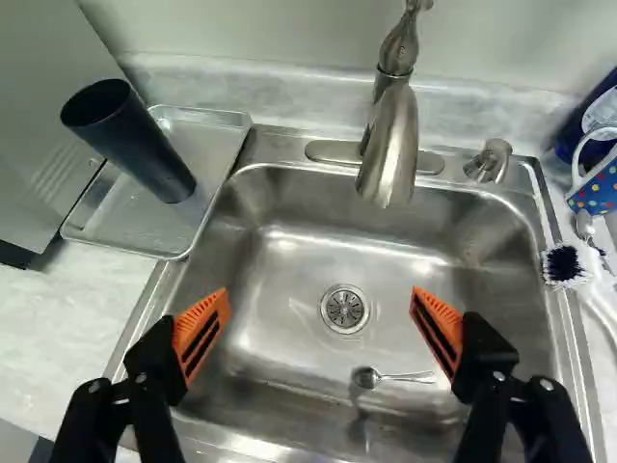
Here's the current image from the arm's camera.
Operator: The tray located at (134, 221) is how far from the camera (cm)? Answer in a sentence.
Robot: The tray located at (134, 221) is at a depth of 39.2 cm.
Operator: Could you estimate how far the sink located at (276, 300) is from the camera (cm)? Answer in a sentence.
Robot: Seen from the camera, the sink located at (276, 300) lies at a depth of 54.4 cm.
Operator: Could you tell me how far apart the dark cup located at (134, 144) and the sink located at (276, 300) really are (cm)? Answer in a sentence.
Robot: distance from the dark cup located at (134, 144) to the sink located at (276, 300) is roughly 39.0 cm
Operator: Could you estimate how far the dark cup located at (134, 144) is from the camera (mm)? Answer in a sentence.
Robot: Along the camera's viewing axis, the dark cup located at (134, 144) is 292 mm out.
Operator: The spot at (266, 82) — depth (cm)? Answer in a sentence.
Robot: The spot at (266, 82) appears at a camera distance of 43.3 cm.
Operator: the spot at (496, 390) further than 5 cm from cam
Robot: yes
